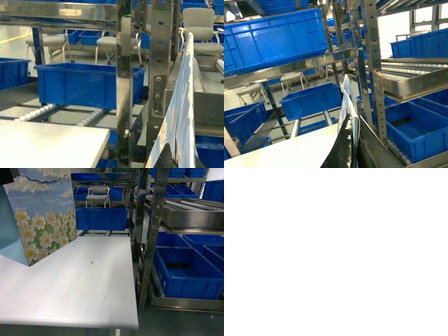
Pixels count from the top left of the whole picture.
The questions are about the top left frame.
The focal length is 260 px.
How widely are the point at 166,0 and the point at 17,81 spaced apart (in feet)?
3.641

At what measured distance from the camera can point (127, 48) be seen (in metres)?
0.671

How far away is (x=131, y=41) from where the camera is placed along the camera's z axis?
666mm

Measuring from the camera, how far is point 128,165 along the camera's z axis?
0.791m

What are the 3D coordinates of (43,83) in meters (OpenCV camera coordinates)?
(-0.309, -0.002, 1.286)

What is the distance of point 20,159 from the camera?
66.3 cm

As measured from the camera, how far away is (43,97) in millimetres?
1299

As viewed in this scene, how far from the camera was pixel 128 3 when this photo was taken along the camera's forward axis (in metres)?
0.632

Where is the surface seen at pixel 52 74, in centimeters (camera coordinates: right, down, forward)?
(-26.6, -4.4, 126.2)

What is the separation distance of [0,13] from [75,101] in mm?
612

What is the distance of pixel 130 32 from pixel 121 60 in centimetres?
7.8

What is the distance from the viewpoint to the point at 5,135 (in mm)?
773

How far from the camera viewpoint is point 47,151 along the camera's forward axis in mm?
690

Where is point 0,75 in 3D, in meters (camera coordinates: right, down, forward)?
(-0.533, -0.037, 1.379)

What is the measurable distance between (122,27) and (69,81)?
2.111 feet

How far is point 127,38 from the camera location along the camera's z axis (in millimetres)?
660

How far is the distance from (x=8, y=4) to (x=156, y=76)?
0.413 metres
